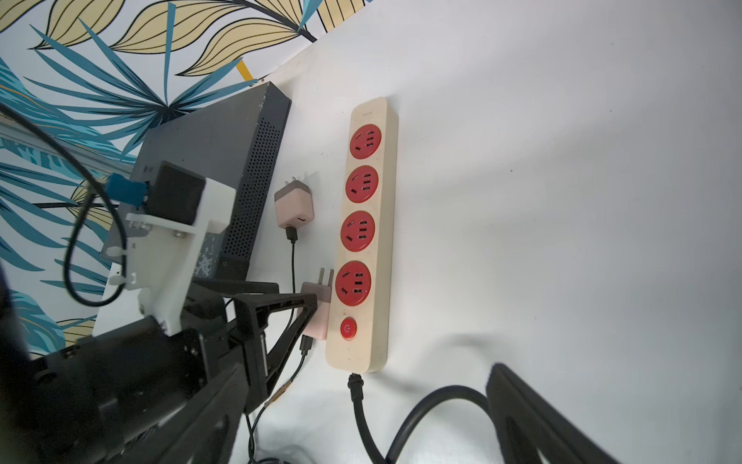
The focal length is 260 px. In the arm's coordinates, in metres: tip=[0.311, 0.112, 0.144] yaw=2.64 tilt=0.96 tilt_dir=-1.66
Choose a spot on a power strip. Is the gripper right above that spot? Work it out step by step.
Power strip: pixel (359, 305)
Spot straight below the gripper: (452, 359)
Gap right in the image ≈ -0.065 m
Gap up in the image ≈ 0.038 m
Image right, in the arm's axes = (cos(yaw), sin(yaw)) = (cos(2.64), sin(2.64)) = (-0.877, 0.481)
Image up, in the arm's axes = (-sin(yaw), cos(yaw)) = (-0.481, -0.877)
Move = gap right * image right + gap up * image up = -0.065 * (-0.877, 0.481) + 0.038 * (-0.481, -0.877) = (0.039, -0.065) m
Target = tip + move = (0.311, 0.112) + (0.039, -0.065) = (0.350, 0.047) m
Length of the move = sqrt(0.039^2 + (-0.065)^2) = 0.076 m
Lined up (within 0.02 m)? 0.076 >= 0.02, so no
